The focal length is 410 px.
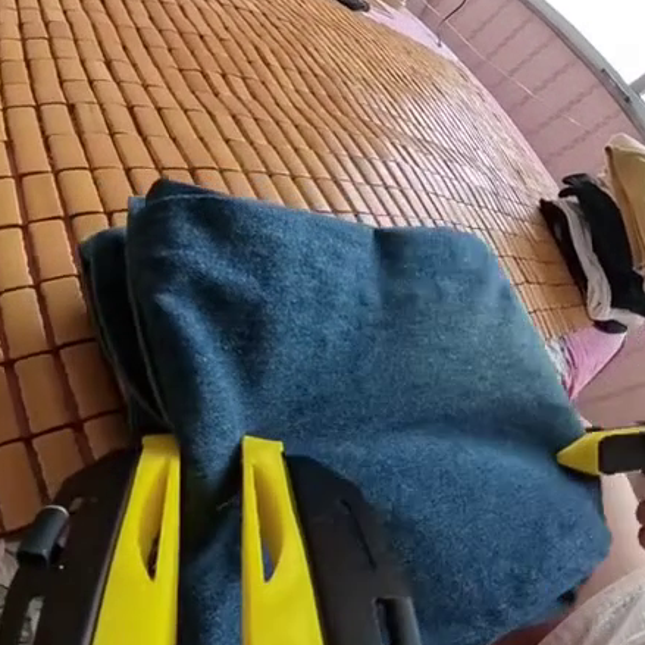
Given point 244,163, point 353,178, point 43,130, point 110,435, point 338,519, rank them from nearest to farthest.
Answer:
1. point 338,519
2. point 110,435
3. point 43,130
4. point 244,163
5. point 353,178

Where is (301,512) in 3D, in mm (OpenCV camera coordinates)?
(-4, 43, 89)

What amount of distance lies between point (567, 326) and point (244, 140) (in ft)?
1.823

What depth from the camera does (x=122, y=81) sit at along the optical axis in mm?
313

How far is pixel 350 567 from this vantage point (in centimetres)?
7.5

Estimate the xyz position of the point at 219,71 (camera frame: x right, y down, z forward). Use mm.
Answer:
(-90, -270, 400)

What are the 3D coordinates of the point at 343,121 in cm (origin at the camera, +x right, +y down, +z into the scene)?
(3.3, -23.7, 47.7)

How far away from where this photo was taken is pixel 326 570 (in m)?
0.073

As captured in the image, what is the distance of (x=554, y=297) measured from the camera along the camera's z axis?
25.22 inches

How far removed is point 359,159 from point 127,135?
9.66 inches

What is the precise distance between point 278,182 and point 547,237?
2.117ft

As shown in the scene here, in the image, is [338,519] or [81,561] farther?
[338,519]

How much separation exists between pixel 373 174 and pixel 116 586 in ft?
1.468

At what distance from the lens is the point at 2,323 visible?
168 mm

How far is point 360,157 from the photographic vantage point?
448 mm

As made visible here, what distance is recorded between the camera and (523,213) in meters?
0.740

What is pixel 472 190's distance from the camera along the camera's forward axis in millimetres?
612

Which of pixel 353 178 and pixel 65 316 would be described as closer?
pixel 65 316

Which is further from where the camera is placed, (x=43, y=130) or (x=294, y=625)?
(x=43, y=130)

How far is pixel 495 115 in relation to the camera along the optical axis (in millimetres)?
1094

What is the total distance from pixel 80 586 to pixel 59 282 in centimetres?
18.4

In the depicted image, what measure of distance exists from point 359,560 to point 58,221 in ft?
0.780

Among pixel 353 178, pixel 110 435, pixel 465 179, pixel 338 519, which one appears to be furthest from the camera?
pixel 465 179
